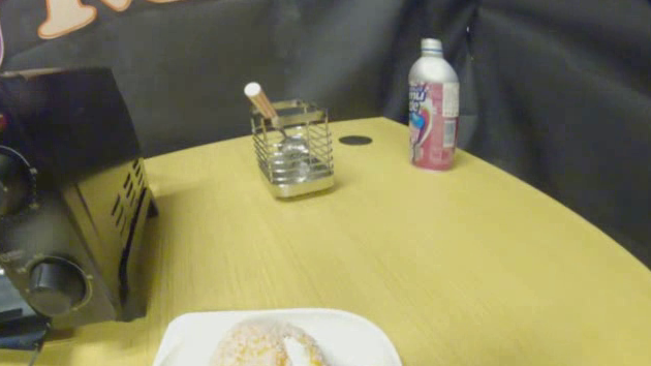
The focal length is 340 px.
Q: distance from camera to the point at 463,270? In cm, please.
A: 24.4 cm
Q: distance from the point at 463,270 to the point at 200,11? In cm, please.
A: 61.2 cm
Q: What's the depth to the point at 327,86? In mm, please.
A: 653 mm
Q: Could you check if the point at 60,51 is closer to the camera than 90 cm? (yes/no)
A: yes
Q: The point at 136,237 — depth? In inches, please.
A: 10.2 in
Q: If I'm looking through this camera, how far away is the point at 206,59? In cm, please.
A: 56.1 cm
